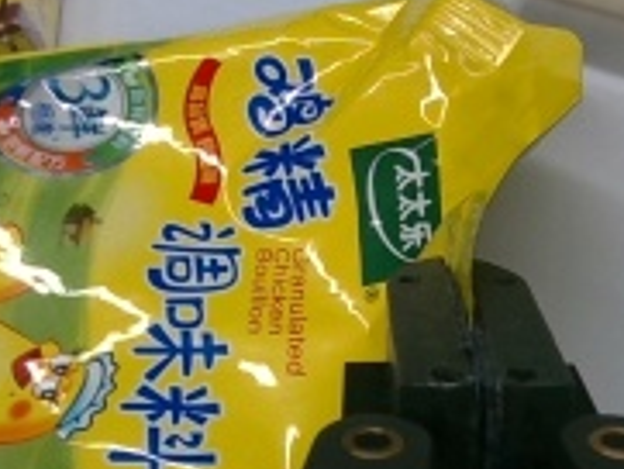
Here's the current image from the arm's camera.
ok so the pouch at (x=84, y=287) and the surface at (x=143, y=67), which one is further away from the camera in this shot
Reply in plain English.
It's the surface at (x=143, y=67).
Is the surface at (x=94, y=194) more distant from the camera than 30 cm?
no
what is distance of the surface at (x=36, y=122) to the camera
Reply in plain English.
Around 19.3 cm.
I'd like the distance from the camera to the surface at (x=380, y=463). Reply in plain English.
6.8 cm.
which is deeper the surface at (x=36, y=360) or the surface at (x=449, y=418)
Reply in plain English.
I'd go with the surface at (x=36, y=360).
quick q: the surface at (x=498, y=401) under 3 cm from the cam?
no
